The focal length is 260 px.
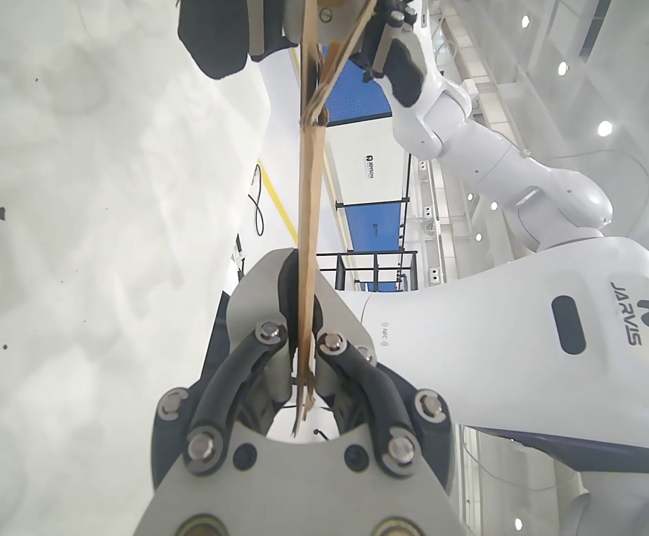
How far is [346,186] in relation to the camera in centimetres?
419.6

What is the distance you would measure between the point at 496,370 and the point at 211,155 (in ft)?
1.57

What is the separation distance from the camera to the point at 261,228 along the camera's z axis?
6.026ft

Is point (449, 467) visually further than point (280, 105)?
No

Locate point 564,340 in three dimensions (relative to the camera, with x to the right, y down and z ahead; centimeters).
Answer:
(27.5, 8.2, 30.3)

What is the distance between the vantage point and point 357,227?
14.485 ft

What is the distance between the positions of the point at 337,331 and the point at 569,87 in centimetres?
568.9

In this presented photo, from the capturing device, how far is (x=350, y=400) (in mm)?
81

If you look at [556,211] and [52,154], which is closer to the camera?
[52,154]

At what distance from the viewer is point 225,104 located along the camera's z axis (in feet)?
1.30

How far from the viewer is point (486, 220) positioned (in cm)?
475.6

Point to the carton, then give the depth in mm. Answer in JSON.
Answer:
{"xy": [309, 225], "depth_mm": 89}

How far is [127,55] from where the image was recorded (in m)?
0.22

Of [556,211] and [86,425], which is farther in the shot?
[556,211]

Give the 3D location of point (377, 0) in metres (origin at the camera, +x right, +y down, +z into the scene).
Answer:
(0.032, -0.159, 0.152)

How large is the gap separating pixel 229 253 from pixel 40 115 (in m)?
0.27

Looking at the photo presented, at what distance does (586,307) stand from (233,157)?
0.52 meters

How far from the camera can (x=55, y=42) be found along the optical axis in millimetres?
160
